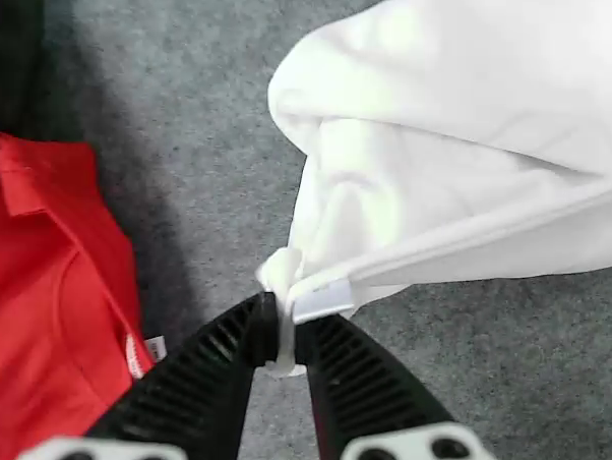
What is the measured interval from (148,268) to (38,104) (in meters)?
0.108

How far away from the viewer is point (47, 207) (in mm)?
185

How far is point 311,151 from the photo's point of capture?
22.1cm

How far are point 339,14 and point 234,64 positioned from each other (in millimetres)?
59

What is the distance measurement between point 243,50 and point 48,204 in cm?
12.3

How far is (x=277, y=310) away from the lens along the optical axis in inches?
4.98

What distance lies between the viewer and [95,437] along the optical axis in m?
0.078

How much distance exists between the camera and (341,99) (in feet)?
0.669

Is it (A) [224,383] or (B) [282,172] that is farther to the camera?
(B) [282,172]

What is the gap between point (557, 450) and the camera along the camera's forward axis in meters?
0.239

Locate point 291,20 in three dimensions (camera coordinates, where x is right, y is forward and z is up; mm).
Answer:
(-8, 239, 108)

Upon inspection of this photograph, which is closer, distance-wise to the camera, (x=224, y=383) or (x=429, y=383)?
(x=224, y=383)

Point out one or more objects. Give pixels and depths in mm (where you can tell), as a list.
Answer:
- white shirt (464, 124)
- red shirt (47, 297): 207 mm

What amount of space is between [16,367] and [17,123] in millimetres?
123

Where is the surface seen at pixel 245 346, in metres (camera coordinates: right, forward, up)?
(-0.014, 0.110, -0.028)

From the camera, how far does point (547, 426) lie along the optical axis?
23.9 cm

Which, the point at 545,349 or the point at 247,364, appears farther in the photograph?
the point at 545,349

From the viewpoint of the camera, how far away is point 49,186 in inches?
7.66
